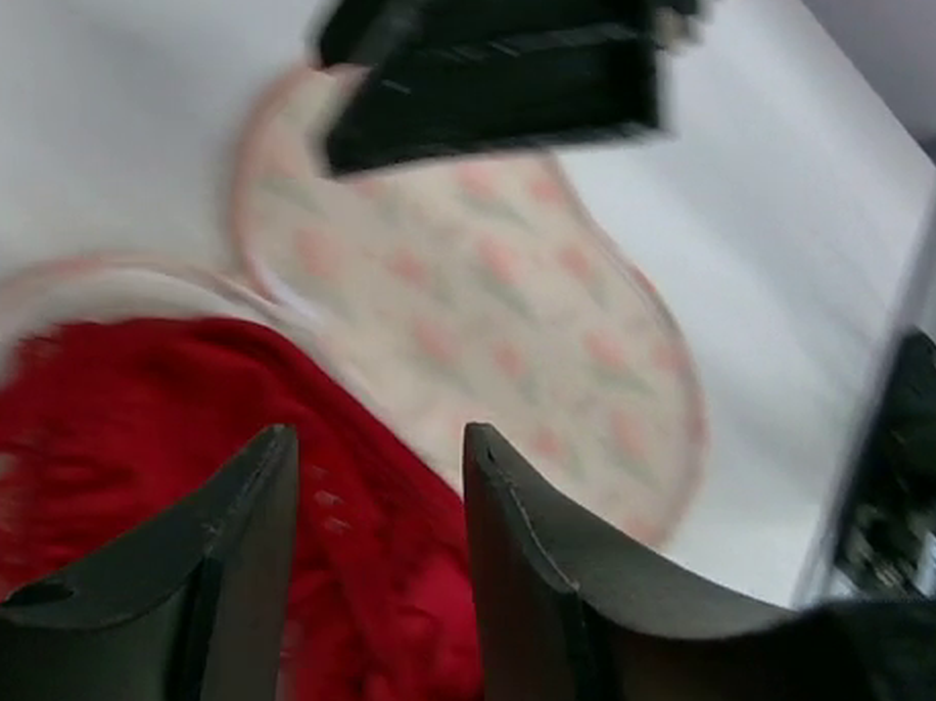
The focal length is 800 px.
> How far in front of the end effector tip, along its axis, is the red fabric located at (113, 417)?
0.085 m
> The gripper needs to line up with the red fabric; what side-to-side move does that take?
left 0.097 m
